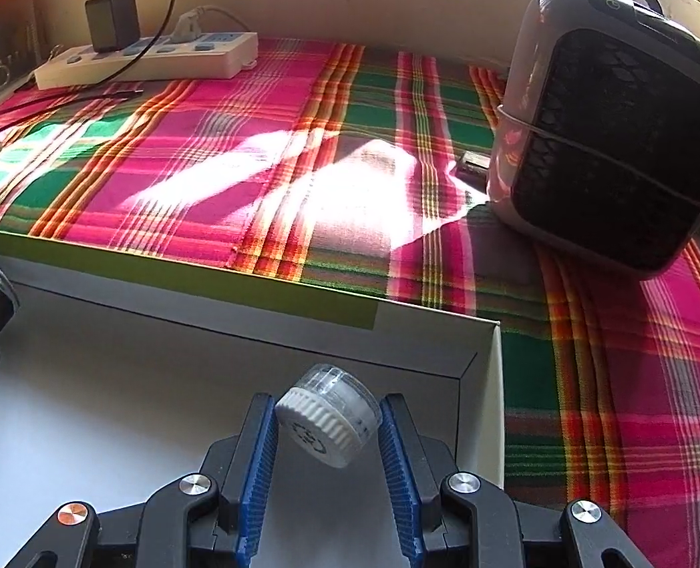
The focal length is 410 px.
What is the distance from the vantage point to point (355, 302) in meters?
0.121

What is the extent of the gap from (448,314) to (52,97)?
0.426 meters

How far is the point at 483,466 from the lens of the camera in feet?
0.325

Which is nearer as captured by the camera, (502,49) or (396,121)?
(396,121)

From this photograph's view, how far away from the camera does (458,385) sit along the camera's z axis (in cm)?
14.0

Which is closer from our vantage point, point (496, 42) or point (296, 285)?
point (296, 285)

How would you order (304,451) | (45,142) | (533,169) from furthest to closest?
(45,142) > (533,169) > (304,451)

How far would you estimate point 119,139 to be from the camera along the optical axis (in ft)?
0.782

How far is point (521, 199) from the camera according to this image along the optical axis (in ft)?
0.587

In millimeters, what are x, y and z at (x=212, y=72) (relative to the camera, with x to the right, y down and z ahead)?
(-116, -184, 307)

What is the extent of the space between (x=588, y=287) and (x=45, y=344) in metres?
0.252

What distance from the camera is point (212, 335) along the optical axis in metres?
0.145

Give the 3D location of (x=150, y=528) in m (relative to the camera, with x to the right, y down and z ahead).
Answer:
(-0.035, 0.044, 0.058)

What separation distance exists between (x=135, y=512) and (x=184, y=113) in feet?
0.878

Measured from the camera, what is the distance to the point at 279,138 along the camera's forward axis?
243 millimetres

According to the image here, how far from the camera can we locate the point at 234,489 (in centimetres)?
7.2

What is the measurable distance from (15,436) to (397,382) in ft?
0.475

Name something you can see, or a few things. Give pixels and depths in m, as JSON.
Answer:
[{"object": "small white ribbed-cap jar", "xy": [330, 423], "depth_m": 0.103}]
